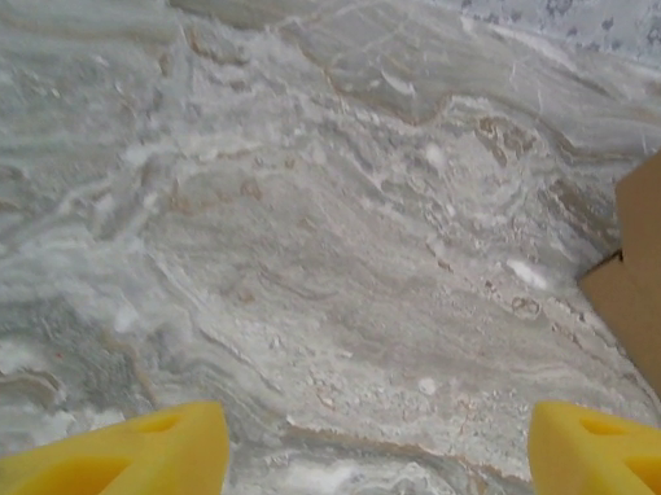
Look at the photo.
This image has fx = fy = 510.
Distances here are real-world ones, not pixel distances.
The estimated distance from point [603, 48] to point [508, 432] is 41.4 centimeters.
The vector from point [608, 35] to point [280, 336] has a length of 44.8 centimeters.
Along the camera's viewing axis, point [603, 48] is 50.1 centimeters out.
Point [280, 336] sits 30.1 centimeters from the camera.
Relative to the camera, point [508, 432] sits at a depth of 30.3 centimeters.
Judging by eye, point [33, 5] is 36.3 centimeters from the camera.
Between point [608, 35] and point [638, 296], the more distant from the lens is point [608, 35].
